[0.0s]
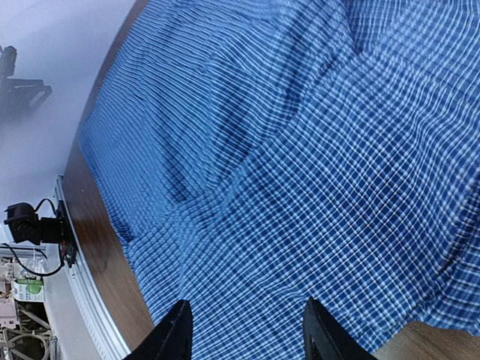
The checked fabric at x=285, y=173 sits 18.3 cm from the camera.
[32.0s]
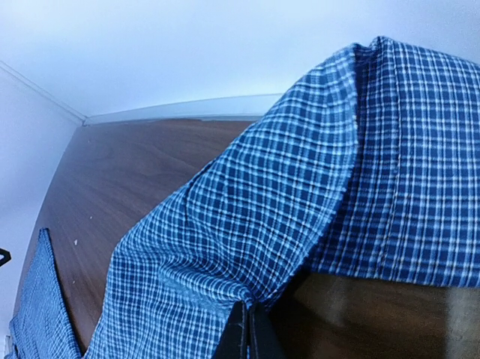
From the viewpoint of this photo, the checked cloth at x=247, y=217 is 12.1 cm away.
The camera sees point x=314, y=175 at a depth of 10.7 cm.
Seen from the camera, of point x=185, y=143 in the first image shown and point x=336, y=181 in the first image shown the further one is point x=185, y=143 in the first image shown.
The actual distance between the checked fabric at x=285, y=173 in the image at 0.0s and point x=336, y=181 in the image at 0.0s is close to 4.0 cm.
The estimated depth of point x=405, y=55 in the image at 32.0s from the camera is 9.8 cm.
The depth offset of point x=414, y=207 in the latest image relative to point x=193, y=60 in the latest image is -10.1 cm.
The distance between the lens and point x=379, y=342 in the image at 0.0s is 11.6 cm.
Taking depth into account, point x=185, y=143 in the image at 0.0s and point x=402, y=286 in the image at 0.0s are 22.7 cm apart.
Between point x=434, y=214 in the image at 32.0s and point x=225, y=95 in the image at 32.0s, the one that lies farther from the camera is point x=225, y=95 in the image at 32.0s.
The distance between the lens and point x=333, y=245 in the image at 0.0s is 15.0 cm.
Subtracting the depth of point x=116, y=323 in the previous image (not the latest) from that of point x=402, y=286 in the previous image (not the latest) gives -20.4 cm.
